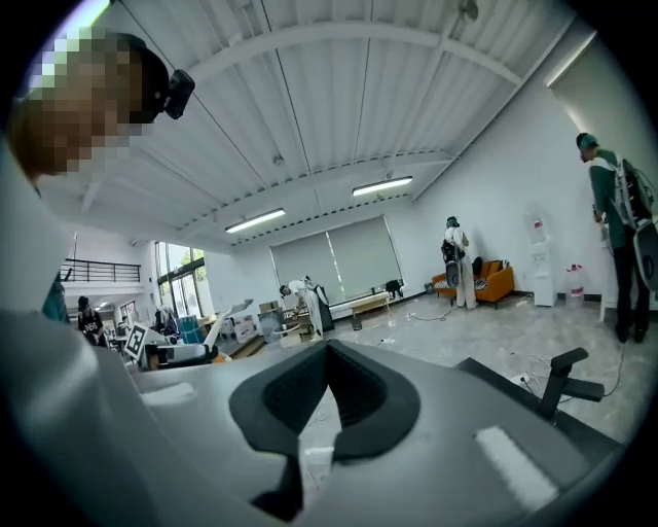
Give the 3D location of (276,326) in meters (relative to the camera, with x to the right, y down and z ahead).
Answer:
(-1.317, 1.610, 3.689)

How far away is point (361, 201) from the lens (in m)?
4.034

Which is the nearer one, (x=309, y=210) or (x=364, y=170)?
(x=364, y=170)

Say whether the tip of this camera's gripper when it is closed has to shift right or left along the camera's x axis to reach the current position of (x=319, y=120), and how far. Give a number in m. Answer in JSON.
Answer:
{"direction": "left", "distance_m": 0.092}

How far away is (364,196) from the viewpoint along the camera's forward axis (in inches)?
147.70

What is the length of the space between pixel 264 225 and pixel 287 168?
2109mm

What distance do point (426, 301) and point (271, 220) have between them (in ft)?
14.609

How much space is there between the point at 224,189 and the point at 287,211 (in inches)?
62.07

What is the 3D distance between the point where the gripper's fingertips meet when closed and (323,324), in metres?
3.911

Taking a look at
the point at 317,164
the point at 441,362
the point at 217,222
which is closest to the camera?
the point at 441,362

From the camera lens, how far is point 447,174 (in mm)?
2685

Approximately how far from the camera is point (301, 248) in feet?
14.965

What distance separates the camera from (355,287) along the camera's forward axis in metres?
4.432

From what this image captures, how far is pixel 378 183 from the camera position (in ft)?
8.325

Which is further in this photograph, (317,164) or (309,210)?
(309,210)

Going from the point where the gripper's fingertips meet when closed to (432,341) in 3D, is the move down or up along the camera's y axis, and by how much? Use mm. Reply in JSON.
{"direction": "down", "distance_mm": 1057}

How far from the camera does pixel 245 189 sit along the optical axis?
2.248 metres

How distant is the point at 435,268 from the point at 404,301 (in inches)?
53.92

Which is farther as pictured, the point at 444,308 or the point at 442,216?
the point at 442,216

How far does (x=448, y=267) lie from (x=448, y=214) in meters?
1.529

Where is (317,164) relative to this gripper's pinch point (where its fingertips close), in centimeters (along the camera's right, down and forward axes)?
(-15.9, -159.4, 206.7)

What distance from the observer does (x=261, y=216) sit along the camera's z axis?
2.613 metres

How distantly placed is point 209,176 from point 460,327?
13.842ft

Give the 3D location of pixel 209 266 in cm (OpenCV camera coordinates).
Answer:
(-400.4, 8.7, 451.2)

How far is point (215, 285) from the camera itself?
4461 millimetres

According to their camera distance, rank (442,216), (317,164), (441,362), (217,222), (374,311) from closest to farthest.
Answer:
(441,362), (317,164), (217,222), (442,216), (374,311)

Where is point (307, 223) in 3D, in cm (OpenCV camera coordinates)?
(-59.0, -116.9, 448.7)
